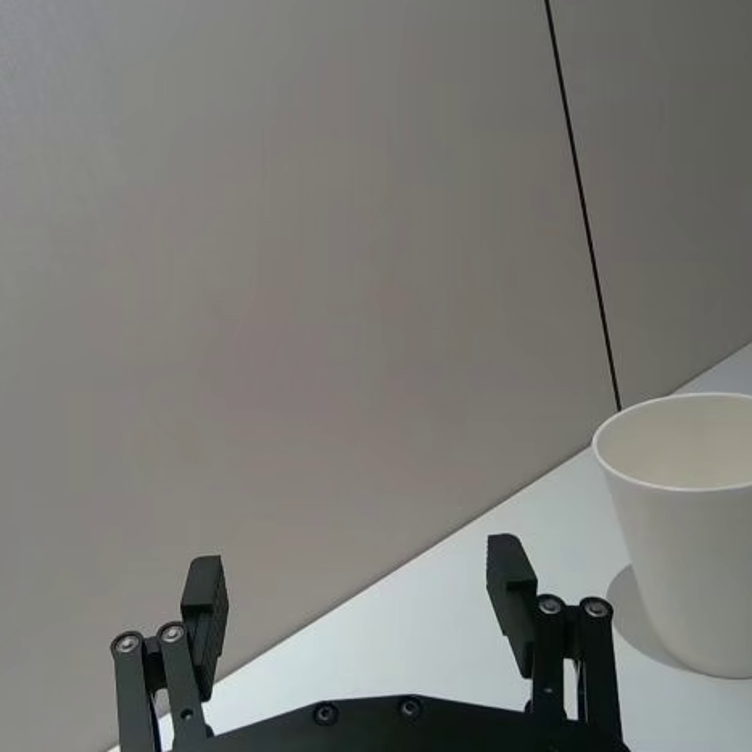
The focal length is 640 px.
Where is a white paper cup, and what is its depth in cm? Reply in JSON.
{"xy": [707, 528], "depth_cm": 25.1}
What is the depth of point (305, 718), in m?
0.127
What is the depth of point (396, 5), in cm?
38.6
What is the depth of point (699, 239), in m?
0.543
